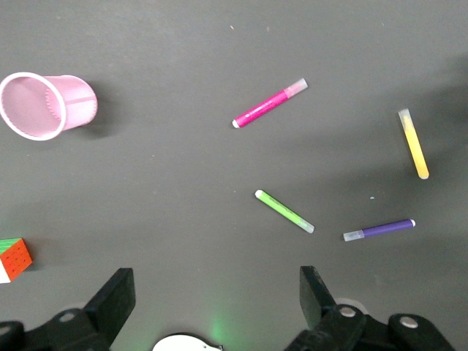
Query: Left or right of the claw is the pink marker?
A. left B. right
Result: B
Query: How far forward, along the gripper's axis, is the pink marker from the tips of the jaws?
A. 596 mm B. 308 mm
Result: B
Query: According to the camera on the gripper, do we move up or down to point at the pink marker?
A. down B. up
Result: B
